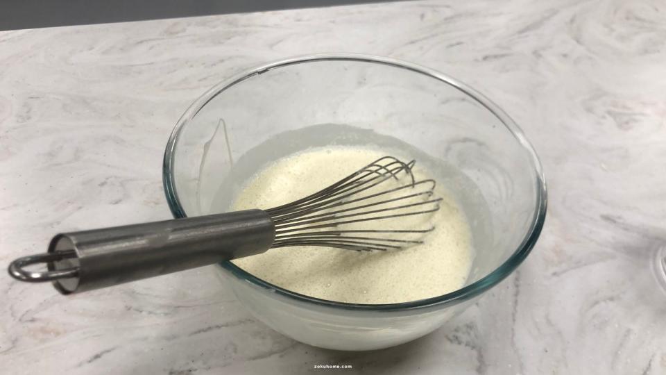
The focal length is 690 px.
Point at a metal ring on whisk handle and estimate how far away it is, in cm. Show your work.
Position in the image: (44, 275)
Edges: (7, 270), (78, 267)
Span in the image = sqrt((78 - 7)**2 + (270 - 267)**2) = 71 px
Actual span ~ 3.0 cm
Depth = focal length * actual span / span in the image = 690 * 3.0 / 71 = 29.2 cm
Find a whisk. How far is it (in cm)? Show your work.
Position in the image: (244, 232)
Edges: (12, 274), (438, 198)
Span in the image = sqrt((438 - 12)**2 + (274 - 198)**2) = 433 px
Actual span ~ 23.4 cm
Depth = focal length * actual span / span in the image = 690 * 23.4 / 433 = 37.3 cm
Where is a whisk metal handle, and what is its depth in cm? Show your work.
Position in the image: (146, 249)
Edges: (10, 272), (272, 228)
Span in the image = sqrt((272 - 10)**2 + (272 - 228)**2) = 266 px
Actual span ~ 12.2 cm
Depth = focal length * actual span / span in the image = 690 * 12.2 / 266 = 31.6 cm
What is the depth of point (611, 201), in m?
0.574
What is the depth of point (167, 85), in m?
0.660
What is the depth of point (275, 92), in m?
0.553
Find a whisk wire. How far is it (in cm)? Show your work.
Position in the image: (355, 210)
Edges: (276, 230), (433, 191)
Span in the image = sqrt((433 - 276)**2 + (230 - 191)**2) = 162 px
Actual span ~ 11.6 cm
Depth = focal length * actual span / span in the image = 690 * 11.6 / 162 = 49.4 cm
